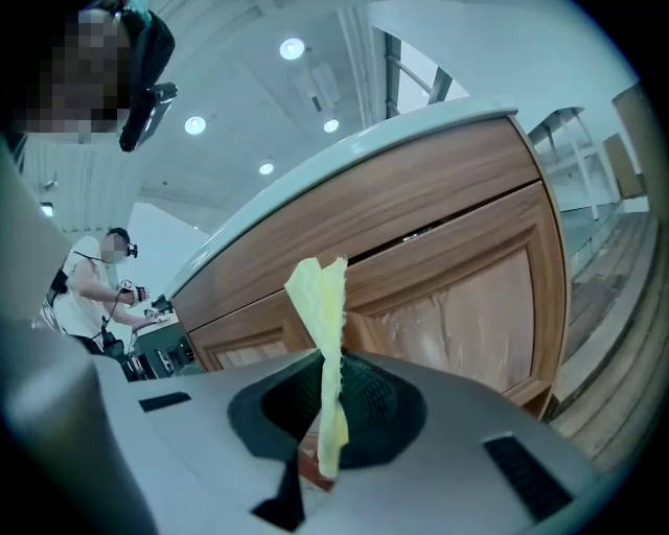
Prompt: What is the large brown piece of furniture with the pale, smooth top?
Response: It is a cabinet with a countertop.

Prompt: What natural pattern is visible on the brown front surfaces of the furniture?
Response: Wood grain

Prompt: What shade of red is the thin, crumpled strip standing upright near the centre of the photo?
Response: The strip is not red; it is pale yellow.

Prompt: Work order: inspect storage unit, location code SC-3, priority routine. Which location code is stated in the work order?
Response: The location code stated is SC-3.

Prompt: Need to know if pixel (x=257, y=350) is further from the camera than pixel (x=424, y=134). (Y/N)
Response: Y

